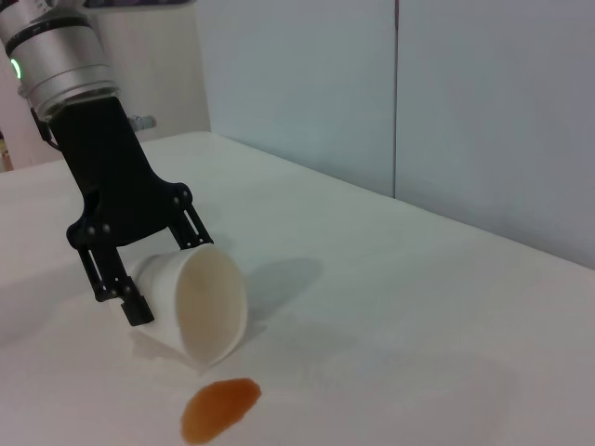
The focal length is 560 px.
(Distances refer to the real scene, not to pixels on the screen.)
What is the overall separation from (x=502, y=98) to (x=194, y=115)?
2.721ft

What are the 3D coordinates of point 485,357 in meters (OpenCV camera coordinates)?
(0.121, 0.088, 0.377)

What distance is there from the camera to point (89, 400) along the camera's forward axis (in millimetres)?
357

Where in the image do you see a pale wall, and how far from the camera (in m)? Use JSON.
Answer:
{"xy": [464, 120], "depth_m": 0.528}

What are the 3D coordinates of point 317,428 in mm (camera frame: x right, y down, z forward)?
(8, 117, 325)

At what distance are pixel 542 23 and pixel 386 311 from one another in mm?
255

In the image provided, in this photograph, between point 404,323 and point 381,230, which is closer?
point 404,323

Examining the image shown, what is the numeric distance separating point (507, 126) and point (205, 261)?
292 millimetres

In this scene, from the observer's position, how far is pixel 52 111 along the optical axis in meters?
0.331

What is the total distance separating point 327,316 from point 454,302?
99 mm

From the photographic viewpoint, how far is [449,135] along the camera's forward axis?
1.791 ft

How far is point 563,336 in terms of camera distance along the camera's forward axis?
39.3 centimetres

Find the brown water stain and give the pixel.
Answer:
[219, 407]

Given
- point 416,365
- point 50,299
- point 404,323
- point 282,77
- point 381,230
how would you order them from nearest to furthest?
point 416,365, point 404,323, point 50,299, point 381,230, point 282,77

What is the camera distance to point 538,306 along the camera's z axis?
429mm

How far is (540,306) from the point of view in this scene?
0.429 m

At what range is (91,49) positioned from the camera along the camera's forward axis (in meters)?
0.334

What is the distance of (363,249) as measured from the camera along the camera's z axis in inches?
20.77

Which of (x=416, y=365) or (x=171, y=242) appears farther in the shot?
(x=171, y=242)

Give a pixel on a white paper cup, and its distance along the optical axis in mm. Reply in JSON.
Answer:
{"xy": [191, 301], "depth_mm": 374}
